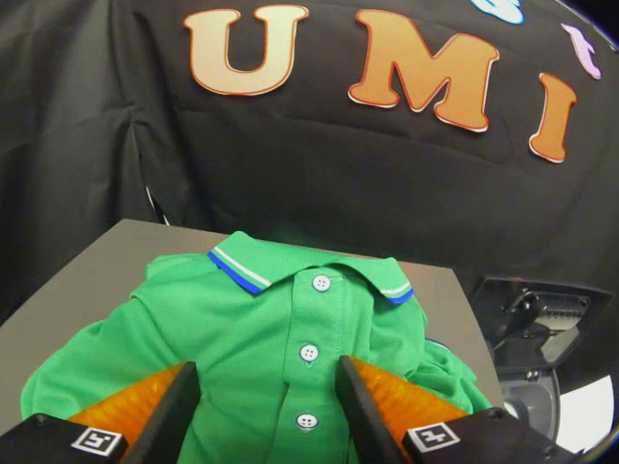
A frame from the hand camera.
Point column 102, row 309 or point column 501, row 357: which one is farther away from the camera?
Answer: Point column 501, row 357.
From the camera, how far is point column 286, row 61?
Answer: About 608 mm.
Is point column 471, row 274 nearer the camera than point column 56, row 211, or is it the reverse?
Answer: Point column 56, row 211.
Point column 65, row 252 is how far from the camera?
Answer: About 605 mm.
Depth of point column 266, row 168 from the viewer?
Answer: About 790 mm.
